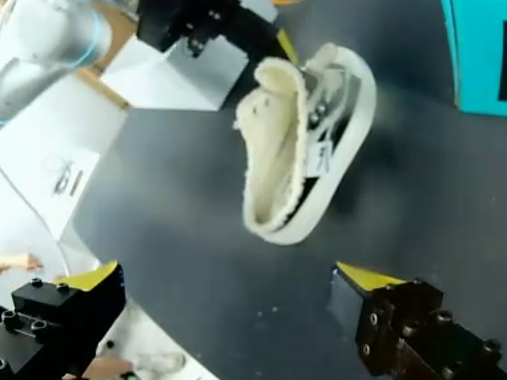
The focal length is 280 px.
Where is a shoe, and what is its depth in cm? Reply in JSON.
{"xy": [304, 124], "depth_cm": 24.3}
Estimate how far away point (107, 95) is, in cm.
144.8
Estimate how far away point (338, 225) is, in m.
0.276
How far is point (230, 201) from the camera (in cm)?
38.6
